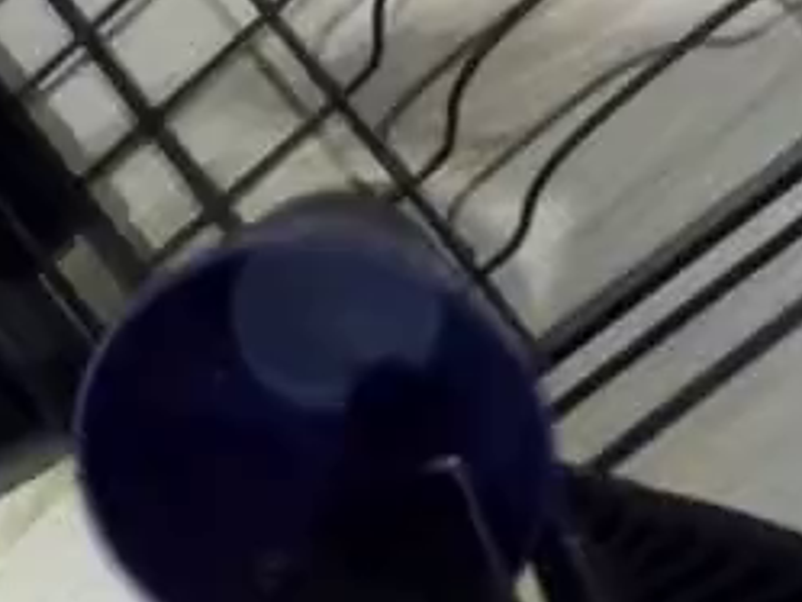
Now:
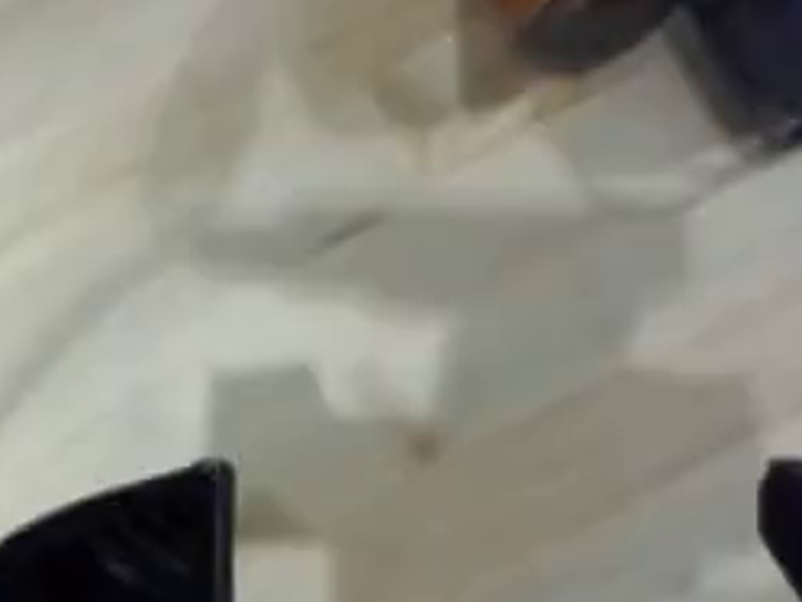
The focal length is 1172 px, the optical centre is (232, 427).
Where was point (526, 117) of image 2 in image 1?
[33, 506]
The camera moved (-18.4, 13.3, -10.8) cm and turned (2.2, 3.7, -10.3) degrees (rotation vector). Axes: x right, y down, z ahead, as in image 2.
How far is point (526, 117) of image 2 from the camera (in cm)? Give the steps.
Match in image 1: (33, 506)
Lens distortion: small
Corrected for the turn = (33, 506) rotated by (-2.2, -3.7, 10.3) degrees = (-61, 508)
Shift in x = -61 − 526 = -587 px
Pixels from centre = -61 − 232 = -293 px
Depth = (focal length × move right − pixels from centre × move ahead) / shift = (1172 × (-18.4) − (-293) × (-10.8)) / (-587) = (-21564.8 − 3164.4) / (-587) = -24729.2 / (-587) = 42.1 cm
